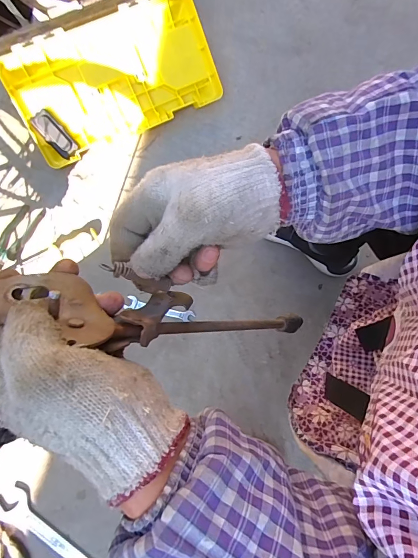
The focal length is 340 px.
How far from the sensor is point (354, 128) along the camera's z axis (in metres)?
0.23

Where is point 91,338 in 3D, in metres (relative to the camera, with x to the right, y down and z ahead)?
(-0.071, 0.036, 0.207)

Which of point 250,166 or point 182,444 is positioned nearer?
point 182,444

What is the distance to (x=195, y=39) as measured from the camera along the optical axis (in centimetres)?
80.6

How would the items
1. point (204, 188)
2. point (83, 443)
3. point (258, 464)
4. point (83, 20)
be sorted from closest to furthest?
point (83, 443) → point (258, 464) → point (204, 188) → point (83, 20)

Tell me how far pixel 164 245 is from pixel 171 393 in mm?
557

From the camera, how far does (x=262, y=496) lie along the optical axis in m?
0.19

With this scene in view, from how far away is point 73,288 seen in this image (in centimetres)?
24.9

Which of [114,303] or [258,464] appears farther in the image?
[114,303]

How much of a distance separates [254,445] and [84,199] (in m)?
0.73

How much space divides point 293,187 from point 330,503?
0.22 metres

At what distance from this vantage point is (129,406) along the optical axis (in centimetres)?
18.2

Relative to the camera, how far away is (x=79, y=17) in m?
0.70

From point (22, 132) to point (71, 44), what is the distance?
23.0 centimetres

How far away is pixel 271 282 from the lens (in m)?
0.79

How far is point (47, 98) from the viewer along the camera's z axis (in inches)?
29.54

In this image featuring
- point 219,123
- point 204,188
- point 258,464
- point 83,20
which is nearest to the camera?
point 258,464

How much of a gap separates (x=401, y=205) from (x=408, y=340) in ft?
0.35

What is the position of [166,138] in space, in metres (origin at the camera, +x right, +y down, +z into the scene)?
(-0.102, -0.334, 0.815)

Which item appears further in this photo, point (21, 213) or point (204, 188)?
point (21, 213)

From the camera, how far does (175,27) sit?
0.78m

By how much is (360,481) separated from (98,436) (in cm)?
14.3

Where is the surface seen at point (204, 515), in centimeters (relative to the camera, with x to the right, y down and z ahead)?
(-0.2, 11.6, 16.8)
